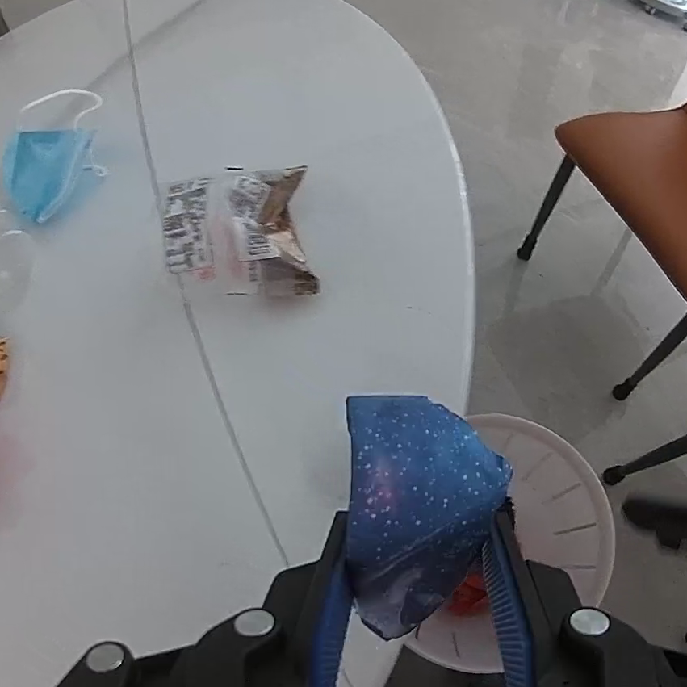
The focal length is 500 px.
If a depth map placed the blue face mask at the distance where the blue starry wrapper really is, would the mapped distance for the blue face mask be too high or too low?
too low
Turning the image 90 degrees clockwise, in which half would the blue face mask land, top or bottom?
top
When the blue starry wrapper is pulled away from the blue face mask, which side of the blue starry wrapper goes last, left or right?
left
Assuming identical actual sizes, which would cover fewer pixels: the blue face mask or the blue starry wrapper?
the blue face mask
